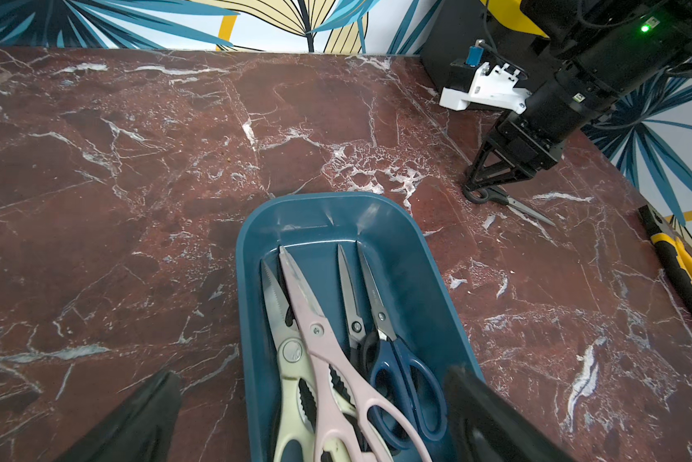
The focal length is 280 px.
* **range to the scissors seen at (324,349) from gripper tips:** 0.14 m
